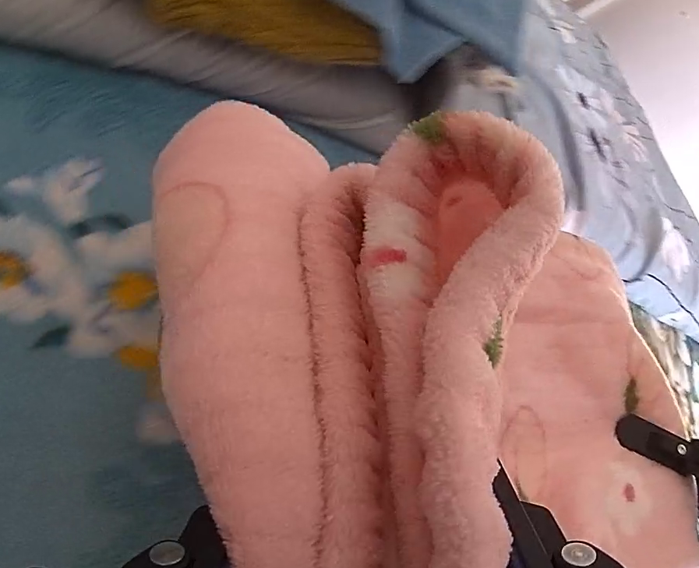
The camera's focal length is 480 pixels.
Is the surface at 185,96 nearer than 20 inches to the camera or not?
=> Yep
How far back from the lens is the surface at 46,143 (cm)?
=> Approx. 19.5 centimeters
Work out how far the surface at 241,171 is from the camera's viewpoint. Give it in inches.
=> Approx. 4.6 inches
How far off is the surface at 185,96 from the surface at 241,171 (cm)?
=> Approx. 17.4 centimeters
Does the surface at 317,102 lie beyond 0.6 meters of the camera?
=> Nope
